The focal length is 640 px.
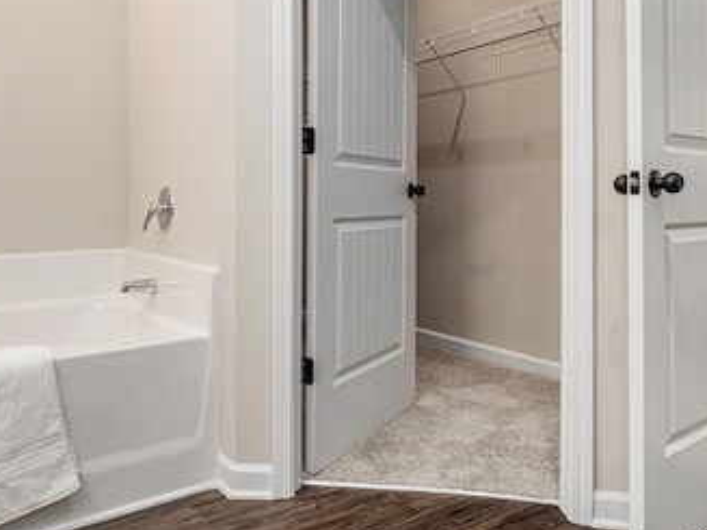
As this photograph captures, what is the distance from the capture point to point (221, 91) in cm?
201

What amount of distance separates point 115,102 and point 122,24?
0.35 m

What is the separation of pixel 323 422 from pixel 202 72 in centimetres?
125

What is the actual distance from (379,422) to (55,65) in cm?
198

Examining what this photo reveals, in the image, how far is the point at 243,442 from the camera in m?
2.05

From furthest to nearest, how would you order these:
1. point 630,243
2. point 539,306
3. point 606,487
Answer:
1. point 539,306
2. point 606,487
3. point 630,243

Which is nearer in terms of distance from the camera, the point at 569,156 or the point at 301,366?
the point at 569,156

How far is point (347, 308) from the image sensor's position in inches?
90.0

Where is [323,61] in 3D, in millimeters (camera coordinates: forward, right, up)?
(2058, -100, 678)

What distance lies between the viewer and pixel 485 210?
3.49 metres

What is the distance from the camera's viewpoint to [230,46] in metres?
1.95

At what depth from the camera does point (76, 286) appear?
276 cm

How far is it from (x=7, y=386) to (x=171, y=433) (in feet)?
1.66

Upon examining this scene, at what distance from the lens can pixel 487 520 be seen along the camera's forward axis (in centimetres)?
190

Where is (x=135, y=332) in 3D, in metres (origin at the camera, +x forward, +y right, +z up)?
(2.44, -0.82, -0.24)

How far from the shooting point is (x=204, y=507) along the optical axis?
1.99 m

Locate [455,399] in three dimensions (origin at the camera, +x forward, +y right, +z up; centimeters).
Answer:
(293, 45, -58)

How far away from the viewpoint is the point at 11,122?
8.35 ft

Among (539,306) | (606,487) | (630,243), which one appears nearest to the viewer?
(630,243)

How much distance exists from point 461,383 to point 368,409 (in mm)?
836

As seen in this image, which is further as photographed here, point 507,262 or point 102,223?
point 507,262

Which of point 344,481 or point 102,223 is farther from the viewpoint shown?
point 102,223

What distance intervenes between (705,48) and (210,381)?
69.2 inches
